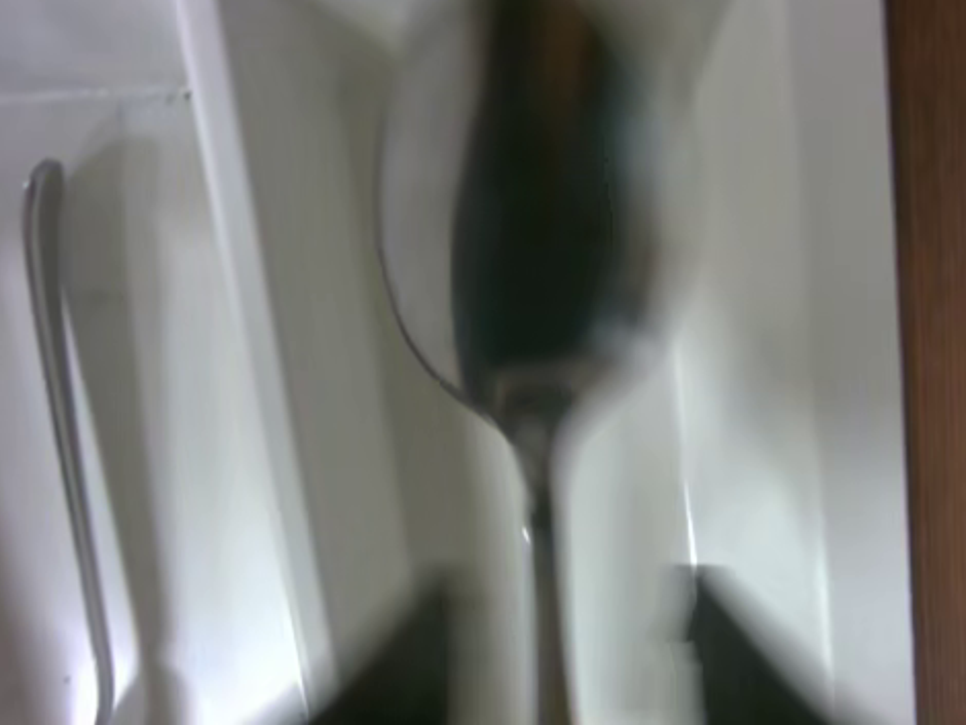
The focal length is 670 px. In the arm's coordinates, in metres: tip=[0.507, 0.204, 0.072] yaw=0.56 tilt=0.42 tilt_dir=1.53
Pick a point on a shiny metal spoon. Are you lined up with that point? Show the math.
Shiny metal spoon: at (514, 150)
Where the gripper would land: (492, 466)
Error right in the picture ≈ -0.009 m (measured parallel to the ground, though from here the point appears right of the landing spot)
Error up in the picture ≈ 0.059 m
Picture right, in the arm's axes = (cos(yaw), sin(yaw)) = (cos(0.56), sin(0.56)) = (0.847, 0.531)
Picture up, in the arm's axes = (-sin(yaw), cos(yaw)) = (-0.531, 0.847)
Move = error right · picture right + error up · picture up = -0.009 · (0.847, 0.531) + 0.059 · (-0.531, 0.847) = (-0.039, 0.045) m
Goal = tip + move = (0.507, 0.204) + (-0.039, 0.045) = (0.468, 0.249) m
Distance to move = √((-0.039)² + 0.045²) = 0.060 m
Lined up (within 0.02 m)? 0.060 ≥ 0.02, so no
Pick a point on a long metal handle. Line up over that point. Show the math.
Long metal handle: at (44, 192)
Where the gripper would land: (492, 466)
Error right in the picture ≈ -0.097 m
Error up in the picture ≈ 0.066 m
Picture right, in the arm's axes = (cos(yaw), sin(yaw)) = (cos(0.56), sin(0.56)) = (0.847, 0.531)
Picture up, in the arm's axes = (-sin(yaw), cos(yaw)) = (-0.531, 0.847)
Move = error right · picture right + error up · picture up = -0.097 · (0.847, 0.531) + 0.066 · (-0.531, 0.847) = (-0.117, 0.004) m
Goal = tip + move = (0.507, 0.204) + (-0.117, 0.004) = (0.390, 0.208) m
Distance to move = √((-0.117)² + 0.004²) = 0.117 m
Lined up before the move (within 0.02 m)? 0.117 ≥ 0.02, so no
